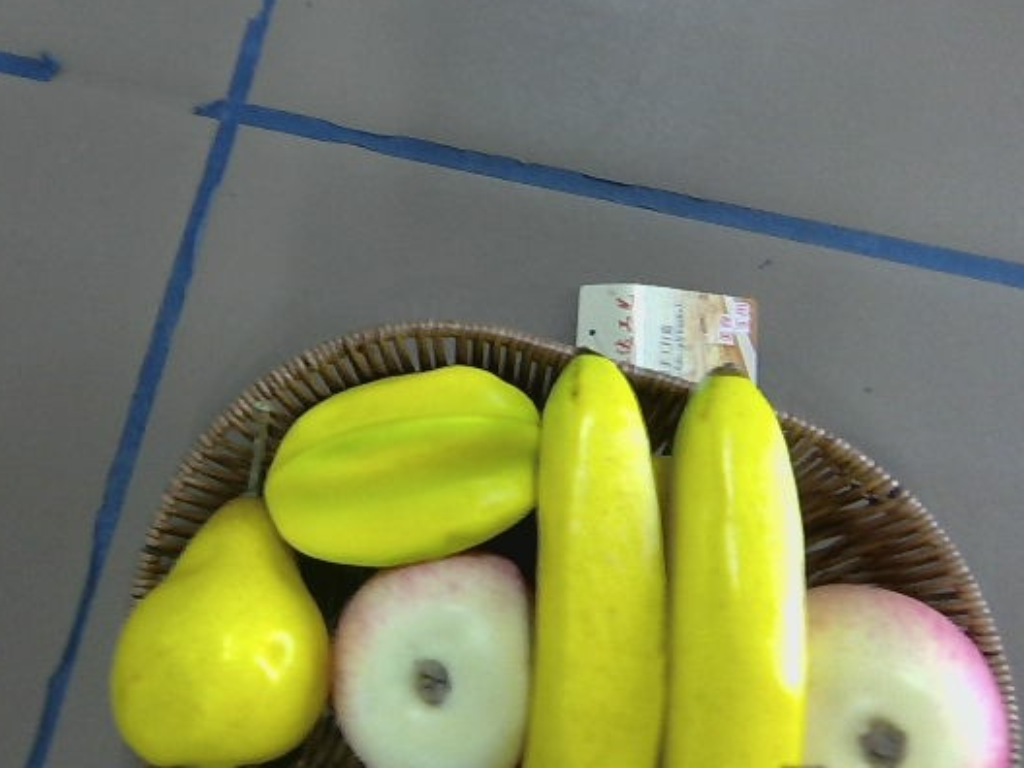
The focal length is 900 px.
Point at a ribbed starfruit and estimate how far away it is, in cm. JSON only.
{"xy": [406, 468], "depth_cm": 30.3}
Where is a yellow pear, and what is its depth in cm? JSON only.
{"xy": [218, 685], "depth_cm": 28.0}
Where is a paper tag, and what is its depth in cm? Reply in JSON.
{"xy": [683, 332], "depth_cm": 36.7}
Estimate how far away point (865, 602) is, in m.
0.289
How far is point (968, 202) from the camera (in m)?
0.372
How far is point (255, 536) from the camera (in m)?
0.319
